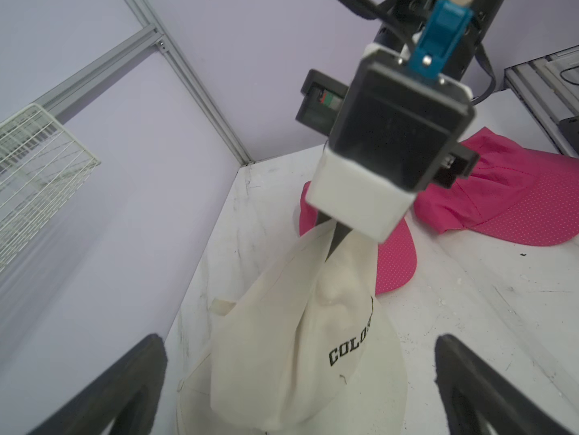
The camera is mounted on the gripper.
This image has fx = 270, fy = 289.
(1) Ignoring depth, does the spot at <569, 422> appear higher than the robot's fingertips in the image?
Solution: Nope
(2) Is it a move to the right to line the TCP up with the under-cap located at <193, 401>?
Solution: Nope
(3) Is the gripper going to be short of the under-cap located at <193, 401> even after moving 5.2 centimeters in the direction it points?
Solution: Yep
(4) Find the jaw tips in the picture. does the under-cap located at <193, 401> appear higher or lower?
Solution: Lower
